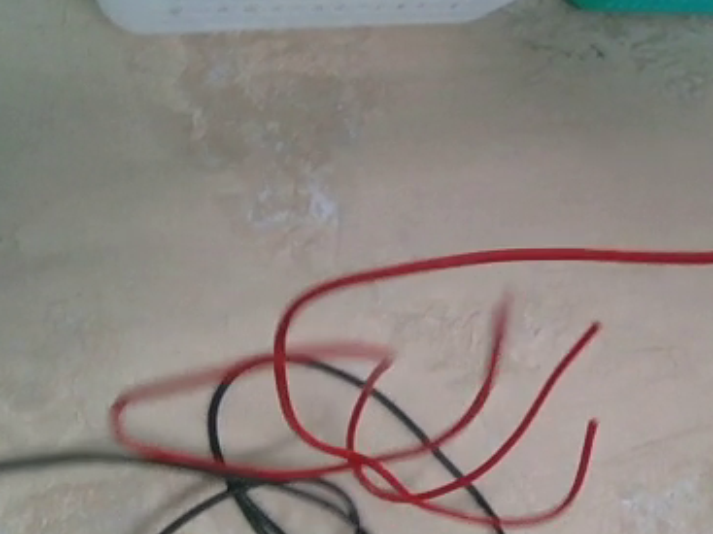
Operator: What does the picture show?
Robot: Red and black wires lie loosely tangled on a worn beige surface, with parts of plastic-looking objects at the top edge.
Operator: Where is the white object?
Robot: The white object is at the top edge of the picture, to the left of something green.
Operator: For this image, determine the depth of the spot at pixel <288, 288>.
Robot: Depth: 32.6 cm.
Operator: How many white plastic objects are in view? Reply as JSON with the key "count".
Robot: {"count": 1}
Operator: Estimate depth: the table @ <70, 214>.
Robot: 30.3 cm from the camera.
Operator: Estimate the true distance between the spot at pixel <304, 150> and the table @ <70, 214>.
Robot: They're about 10.2 cm apart.
